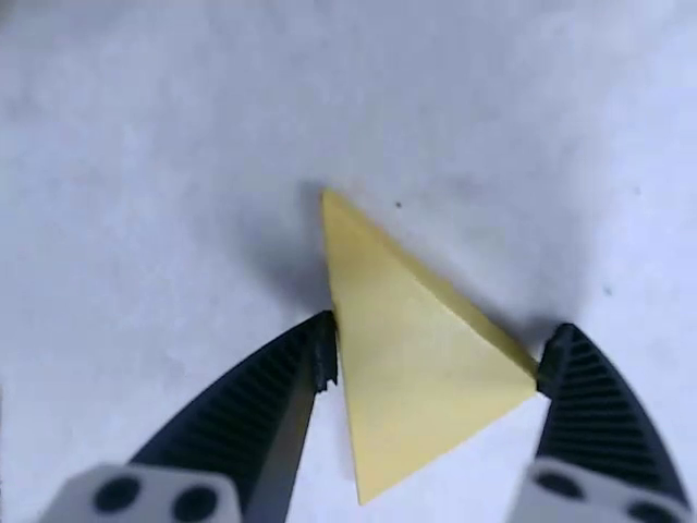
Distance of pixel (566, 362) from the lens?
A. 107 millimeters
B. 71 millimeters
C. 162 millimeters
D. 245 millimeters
A
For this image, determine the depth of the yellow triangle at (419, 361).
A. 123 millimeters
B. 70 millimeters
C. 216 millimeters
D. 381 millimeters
A
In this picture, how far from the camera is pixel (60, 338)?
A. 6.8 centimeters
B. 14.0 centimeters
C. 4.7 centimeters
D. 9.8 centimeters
B
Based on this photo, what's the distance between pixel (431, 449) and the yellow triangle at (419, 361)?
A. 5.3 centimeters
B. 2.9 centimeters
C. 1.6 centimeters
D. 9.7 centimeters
B
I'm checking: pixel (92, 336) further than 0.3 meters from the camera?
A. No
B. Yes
A
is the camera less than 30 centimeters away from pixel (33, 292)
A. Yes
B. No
A
